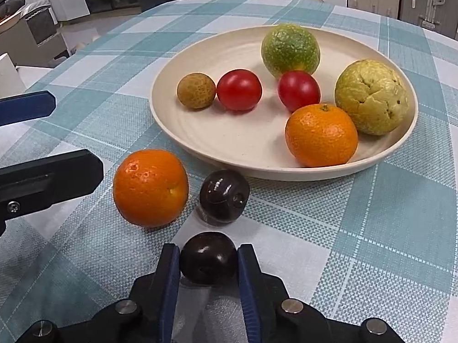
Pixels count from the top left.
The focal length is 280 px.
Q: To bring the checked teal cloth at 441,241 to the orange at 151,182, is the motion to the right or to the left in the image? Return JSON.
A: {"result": "left"}
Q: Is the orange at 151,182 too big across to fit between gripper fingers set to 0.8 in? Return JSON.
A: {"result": true}
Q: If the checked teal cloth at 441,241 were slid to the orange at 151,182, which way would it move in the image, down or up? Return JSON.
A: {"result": "up"}
